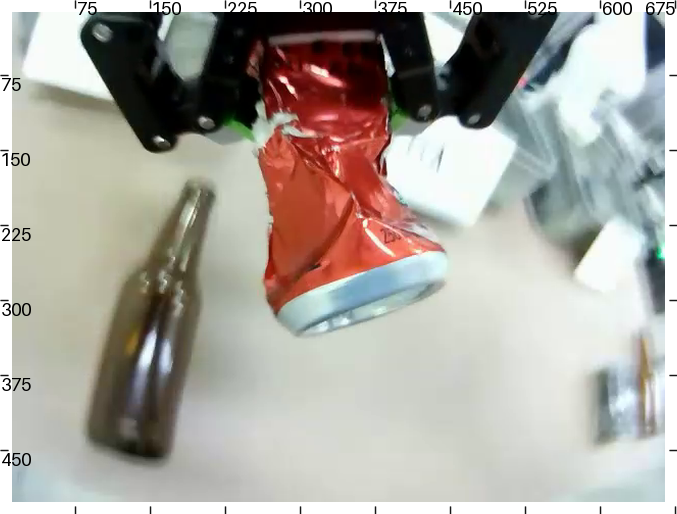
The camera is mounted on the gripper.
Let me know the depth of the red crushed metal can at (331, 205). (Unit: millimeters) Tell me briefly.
101 mm.
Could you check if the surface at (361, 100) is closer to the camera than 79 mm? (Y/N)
N
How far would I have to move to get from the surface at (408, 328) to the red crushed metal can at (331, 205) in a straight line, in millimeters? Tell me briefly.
Roughly 243 mm in a straight line.
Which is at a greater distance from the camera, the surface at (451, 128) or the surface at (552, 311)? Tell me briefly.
That's the surface at (552, 311).
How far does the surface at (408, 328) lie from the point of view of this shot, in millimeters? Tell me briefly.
Looks like 321 mm.
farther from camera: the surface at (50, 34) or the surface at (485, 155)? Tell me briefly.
The surface at (485, 155) is deeper.
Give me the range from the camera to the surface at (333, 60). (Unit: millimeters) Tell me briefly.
Close to 103 mm.
